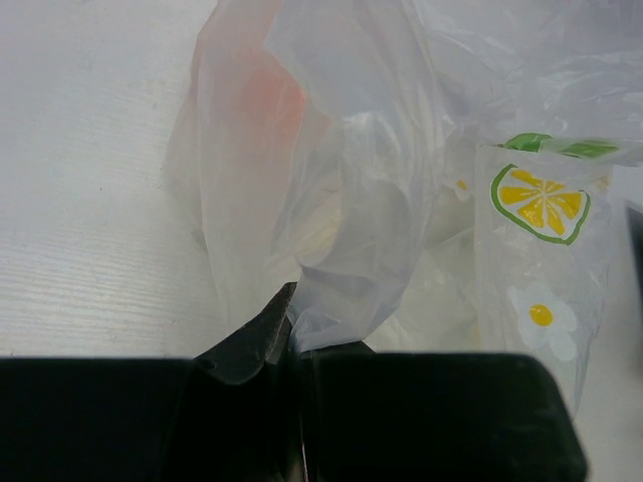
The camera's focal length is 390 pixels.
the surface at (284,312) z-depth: 4.3 inches.
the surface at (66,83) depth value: 9.8 inches.
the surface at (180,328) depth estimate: 9.2 inches.
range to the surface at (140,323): 8.8 inches.
